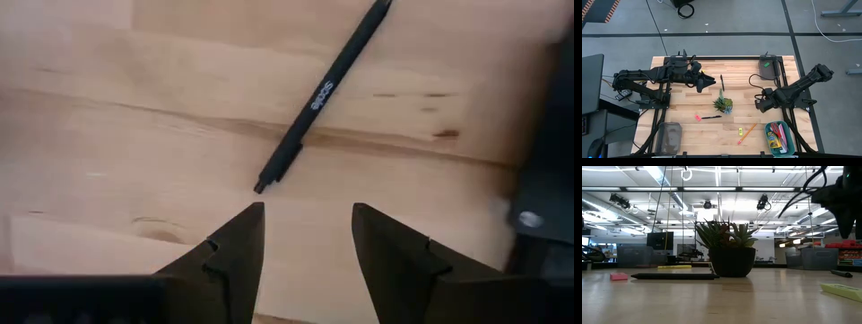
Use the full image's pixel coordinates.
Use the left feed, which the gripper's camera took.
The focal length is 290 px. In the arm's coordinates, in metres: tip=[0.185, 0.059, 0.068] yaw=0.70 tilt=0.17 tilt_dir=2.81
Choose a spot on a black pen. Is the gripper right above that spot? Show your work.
Black pen: at (320, 95)
Spot straight below the gripper: (312, 165)
Error right in the image ~ 0.004 m
Error up in the image ~ 0.044 m
Image right, in the arm's axes = (cos(yaw), sin(yaw)) = (cos(0.70), sin(0.70)) = (0.765, 0.644)
Image up, in the arm's axes = (-sin(yaw), cos(yaw)) = (-0.644, 0.765)
Move = error right * image right + error up * image up = 0.004 * (0.765, 0.644) + 0.044 * (-0.644, 0.765) = (-0.025, 0.036) m
New position = tip + move = (0.185, 0.059) + (-0.025, 0.036) = (0.160, 0.095) m
Distance to move = sqrt((-0.025)**2 + 0.036**2) = 0.044 m
Lined up (within 0.02 m)? 0.044 >= 0.02, so no
